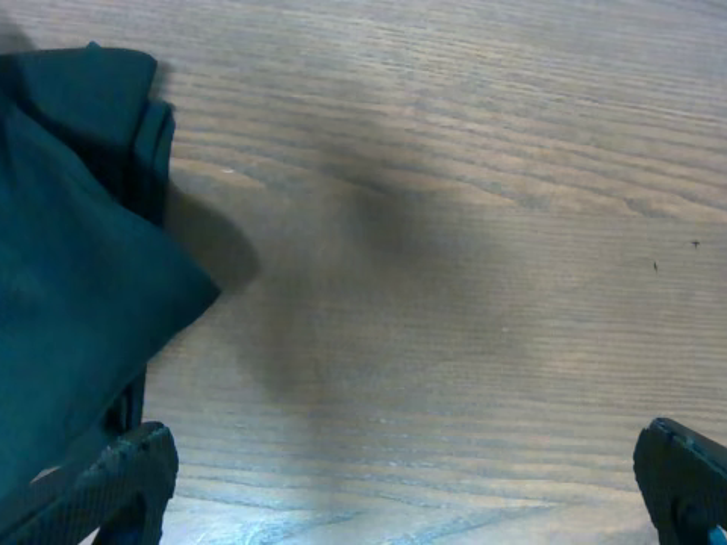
please estimate depth for point [44, 471]
[1] 0.219 m
[2] 0.141 m
[3] 0.090 m
1
Can you estimate how far point [683, 359] is from point [432, 85]?
[1] 0.245 m
[2] 0.145 m
1
Okay, point [667, 158] versus point [683, 359]: which one's closer to the camera?
[1] point [667, 158]
[2] point [683, 359]
2
Does point [262, 330] sit beyond the 0.2 m mark from the camera?
[1] Yes
[2] No
1
Need depth of point [492, 250] from the camera.
[1] 1.278 m
[2] 0.624 m
[3] 0.304 m
[4] 0.148 m
3
Measure point [667, 158] to point [262, 330], straight line.
[1] 0.142 m
[2] 0.302 m
[3] 1.370 m
[4] 0.643 m
2
